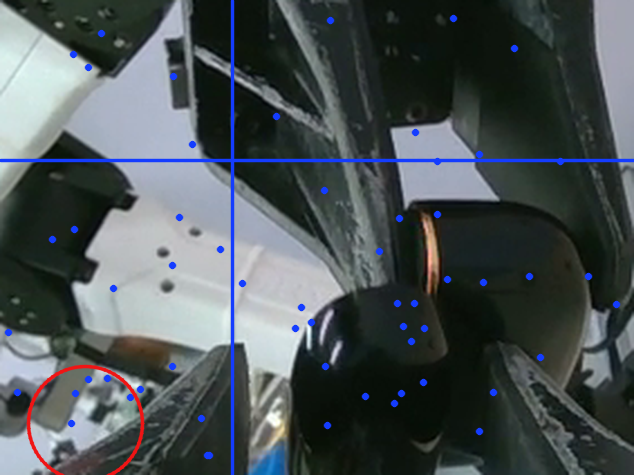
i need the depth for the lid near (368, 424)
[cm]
13.6 centimetres
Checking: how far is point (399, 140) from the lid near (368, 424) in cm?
66.2 centimetres
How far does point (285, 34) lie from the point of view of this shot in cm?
18.7 centimetres
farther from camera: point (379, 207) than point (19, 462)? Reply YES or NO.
NO
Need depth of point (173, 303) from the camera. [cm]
49.5 centimetres
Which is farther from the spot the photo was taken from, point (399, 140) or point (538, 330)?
Point (399, 140)
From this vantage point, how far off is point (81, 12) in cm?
32.6 centimetres
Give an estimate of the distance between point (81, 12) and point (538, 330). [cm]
23.1 centimetres
